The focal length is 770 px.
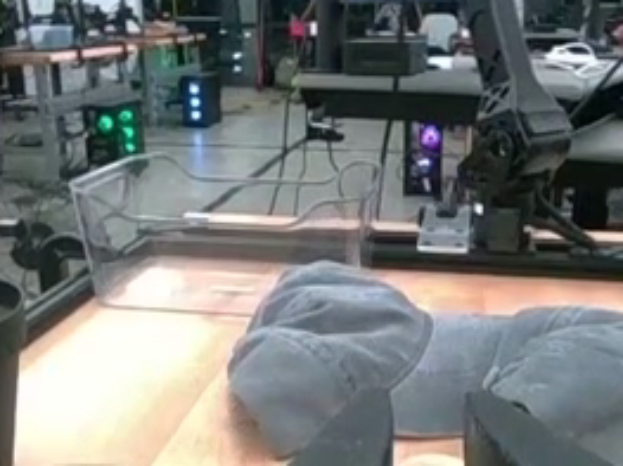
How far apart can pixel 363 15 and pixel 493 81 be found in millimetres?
466

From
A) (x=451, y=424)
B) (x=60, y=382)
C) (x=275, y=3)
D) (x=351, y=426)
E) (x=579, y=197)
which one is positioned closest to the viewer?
(x=351, y=426)

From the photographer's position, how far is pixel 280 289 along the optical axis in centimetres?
53.1

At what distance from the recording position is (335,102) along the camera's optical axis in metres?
1.136

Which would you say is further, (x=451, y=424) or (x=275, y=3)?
(x=275, y=3)

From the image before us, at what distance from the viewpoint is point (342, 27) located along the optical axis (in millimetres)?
1138

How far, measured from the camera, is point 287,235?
0.635 meters

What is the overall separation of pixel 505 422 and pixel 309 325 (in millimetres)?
405

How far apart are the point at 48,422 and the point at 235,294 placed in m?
0.207

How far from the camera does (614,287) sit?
2.300 feet

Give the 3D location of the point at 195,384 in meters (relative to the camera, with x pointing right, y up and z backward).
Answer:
(-0.079, -0.105, -0.526)

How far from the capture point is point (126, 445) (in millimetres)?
449

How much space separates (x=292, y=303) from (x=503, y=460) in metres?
0.434

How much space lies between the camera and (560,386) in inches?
15.11

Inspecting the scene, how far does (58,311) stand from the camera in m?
0.635

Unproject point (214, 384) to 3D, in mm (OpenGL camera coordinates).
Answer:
(-66, -105, -525)

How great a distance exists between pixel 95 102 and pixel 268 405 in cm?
369.0

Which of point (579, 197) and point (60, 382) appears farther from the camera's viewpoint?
point (579, 197)

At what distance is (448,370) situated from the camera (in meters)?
0.464

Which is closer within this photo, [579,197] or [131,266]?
[131,266]

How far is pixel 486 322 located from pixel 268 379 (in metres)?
0.148

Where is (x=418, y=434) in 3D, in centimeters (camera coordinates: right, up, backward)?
(6.5, -12.1, -45.3)

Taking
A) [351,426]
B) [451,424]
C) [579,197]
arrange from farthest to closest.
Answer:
[579,197] → [451,424] → [351,426]
